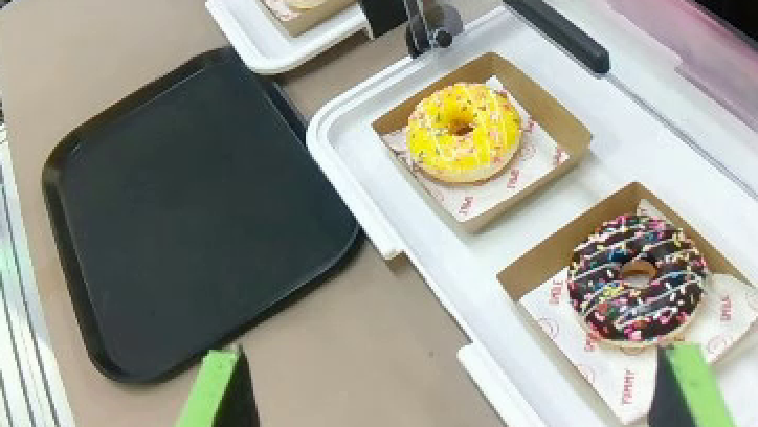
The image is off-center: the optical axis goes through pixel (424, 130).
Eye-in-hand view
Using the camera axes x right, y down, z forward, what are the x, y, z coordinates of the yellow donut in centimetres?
(3.1, 0.5, 61.5)

